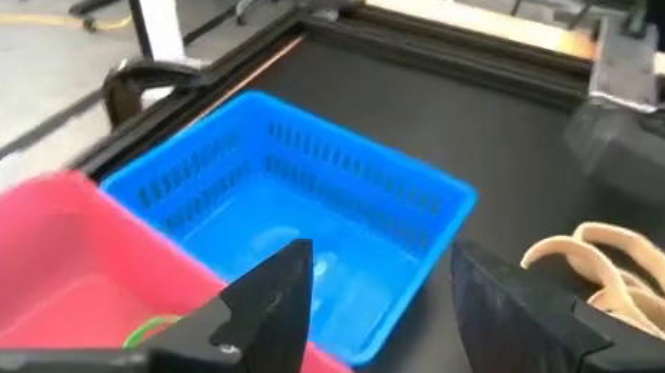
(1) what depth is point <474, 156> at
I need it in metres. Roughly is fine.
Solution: 0.34 metres.
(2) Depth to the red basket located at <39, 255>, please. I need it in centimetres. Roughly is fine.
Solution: 23 centimetres.
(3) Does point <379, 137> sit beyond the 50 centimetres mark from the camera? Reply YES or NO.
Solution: NO.
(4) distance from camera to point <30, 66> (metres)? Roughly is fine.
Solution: 1.92 metres.
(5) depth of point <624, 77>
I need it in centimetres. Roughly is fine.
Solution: 39 centimetres.
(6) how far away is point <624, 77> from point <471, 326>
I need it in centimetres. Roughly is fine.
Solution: 40 centimetres.
